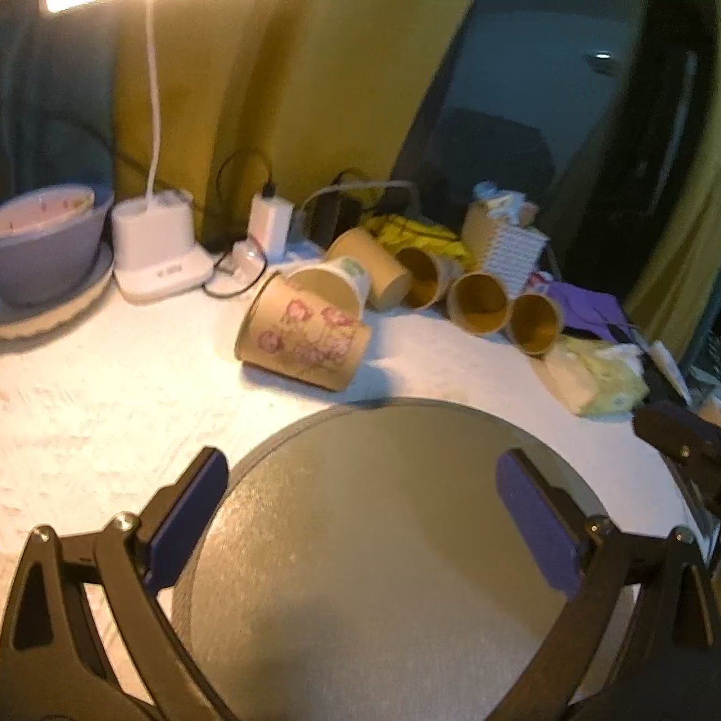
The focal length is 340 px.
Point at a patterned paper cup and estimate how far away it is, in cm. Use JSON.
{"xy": [295, 334], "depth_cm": 21.8}
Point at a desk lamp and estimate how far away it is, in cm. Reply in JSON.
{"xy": [160, 259], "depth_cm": 29.4}
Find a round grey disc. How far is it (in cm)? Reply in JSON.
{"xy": [362, 577], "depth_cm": 15.2}
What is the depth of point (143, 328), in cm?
24.7
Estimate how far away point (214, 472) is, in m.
0.098
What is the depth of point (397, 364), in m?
0.304
